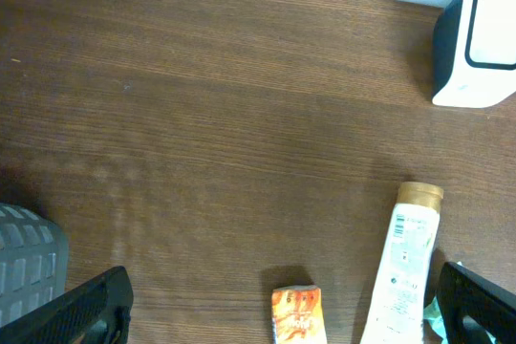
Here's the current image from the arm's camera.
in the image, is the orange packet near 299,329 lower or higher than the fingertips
lower
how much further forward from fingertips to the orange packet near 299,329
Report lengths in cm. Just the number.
15.0
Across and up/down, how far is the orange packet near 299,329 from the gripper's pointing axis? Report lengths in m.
right 0.014, then down 0.220
